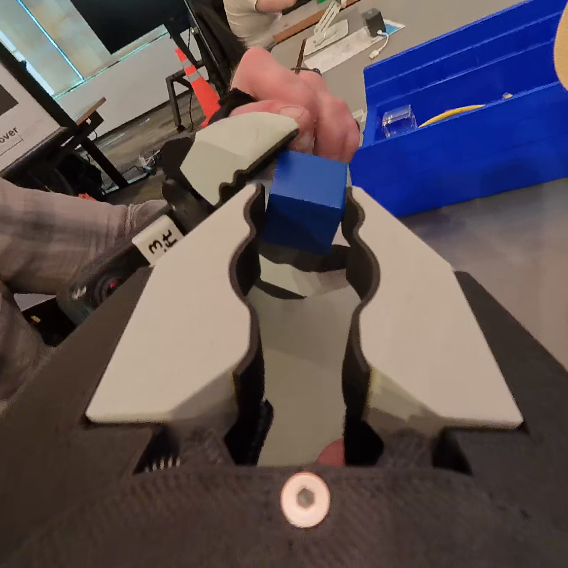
Prompt: Okay, how far behind the solid blue plastic cube located at (304, 207) does the point at (291, 269) sit?
a: 0.056 meters
b: 0.015 meters
c: 0.029 meters
Response: a: 0.056 meters

Prompt: Depth of the point at (223, 177) from the viewer?
a: 0.166 meters
b: 0.082 meters
Response: a: 0.166 meters

Prompt: How far away from the viewer does the point at (468, 534) sit?
a: 0.072 meters
b: 0.051 meters
Response: b: 0.051 meters

Prompt: Identify whichever of the point at (324, 18) and the point at (467, 283) lies farther from the camera.
a: the point at (324, 18)
b: the point at (467, 283)
Response: a: the point at (324, 18)

Prompt: depth check: the point at (93, 41) vs the point at (69, 162), which is farther
a: the point at (93, 41)
b: the point at (69, 162)
Response: a: the point at (93, 41)

